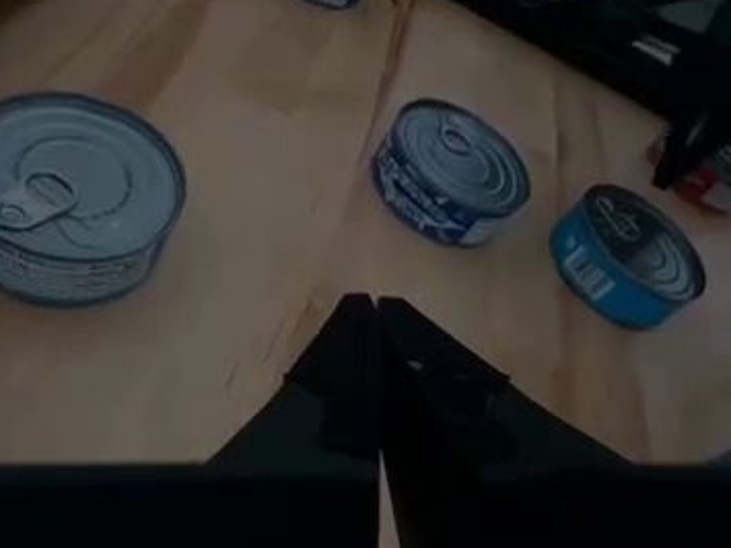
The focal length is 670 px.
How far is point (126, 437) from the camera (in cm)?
22.6
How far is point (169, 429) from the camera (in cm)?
23.5
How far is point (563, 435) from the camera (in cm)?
6.3
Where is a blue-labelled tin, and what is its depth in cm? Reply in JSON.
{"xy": [449, 172], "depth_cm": 35.7}
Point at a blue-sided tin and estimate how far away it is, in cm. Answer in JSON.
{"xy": [68, 180], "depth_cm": 25.2}
